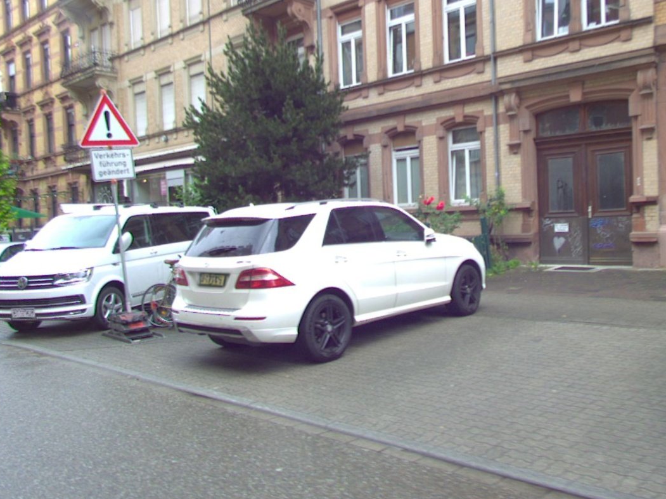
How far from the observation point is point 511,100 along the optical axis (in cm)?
1452

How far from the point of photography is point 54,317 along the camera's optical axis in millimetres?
9760

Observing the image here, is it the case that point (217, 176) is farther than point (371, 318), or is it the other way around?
point (217, 176)

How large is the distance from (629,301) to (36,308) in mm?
8846

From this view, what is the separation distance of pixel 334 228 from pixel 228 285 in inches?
53.1

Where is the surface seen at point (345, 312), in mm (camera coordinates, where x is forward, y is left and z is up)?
(7186, -157, -694)

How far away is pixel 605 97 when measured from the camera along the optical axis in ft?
43.4

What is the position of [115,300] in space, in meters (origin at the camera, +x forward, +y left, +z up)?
(10.29, 3.42, -0.78)

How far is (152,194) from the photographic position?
28361 mm

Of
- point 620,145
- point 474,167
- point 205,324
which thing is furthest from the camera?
point 474,167

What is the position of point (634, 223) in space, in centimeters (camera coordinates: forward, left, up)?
(1320, -651, 55)

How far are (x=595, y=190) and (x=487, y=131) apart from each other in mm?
3002

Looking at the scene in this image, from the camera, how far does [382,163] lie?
17807 mm

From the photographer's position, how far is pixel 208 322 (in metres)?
6.89

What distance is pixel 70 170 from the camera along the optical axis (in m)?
29.1

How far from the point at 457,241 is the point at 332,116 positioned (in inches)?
312

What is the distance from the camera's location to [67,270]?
9.84m

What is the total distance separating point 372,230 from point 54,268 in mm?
5189

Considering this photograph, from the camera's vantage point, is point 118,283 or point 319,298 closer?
point 319,298

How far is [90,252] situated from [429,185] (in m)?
9.21

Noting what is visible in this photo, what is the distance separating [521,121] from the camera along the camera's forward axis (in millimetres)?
14554

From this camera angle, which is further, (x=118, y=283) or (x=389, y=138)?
(x=389, y=138)

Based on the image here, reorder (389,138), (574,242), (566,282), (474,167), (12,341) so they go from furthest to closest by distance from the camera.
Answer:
(389,138) > (474,167) > (574,242) > (566,282) > (12,341)
